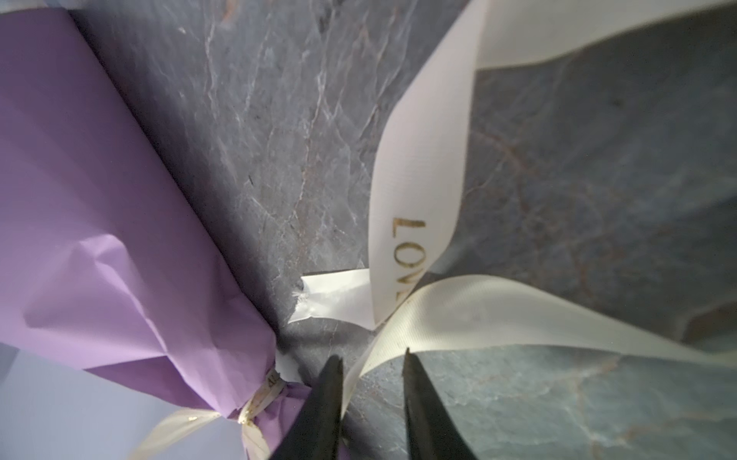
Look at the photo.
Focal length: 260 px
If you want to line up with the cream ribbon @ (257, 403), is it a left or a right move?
From what I can see, left.
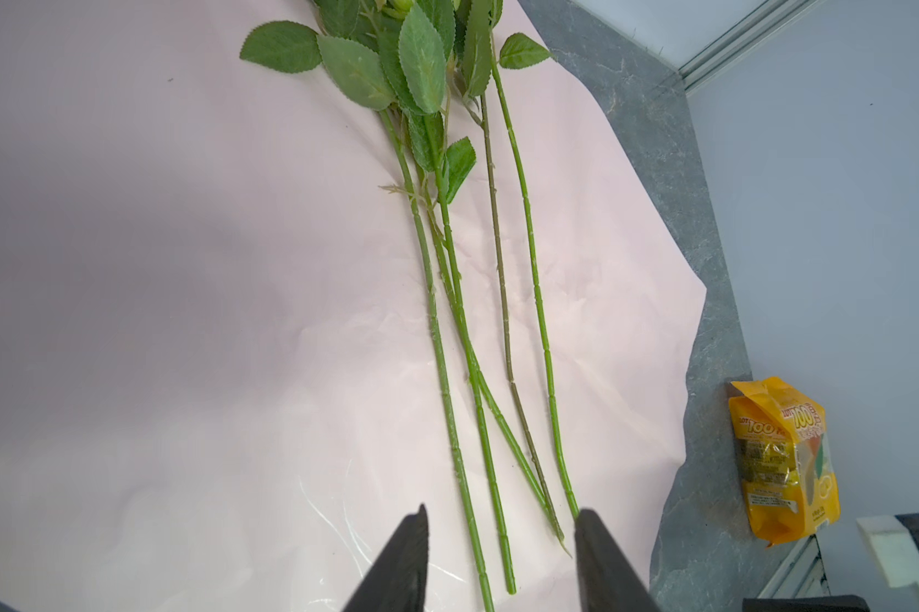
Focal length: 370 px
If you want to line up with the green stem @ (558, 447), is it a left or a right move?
From what I can see, right.
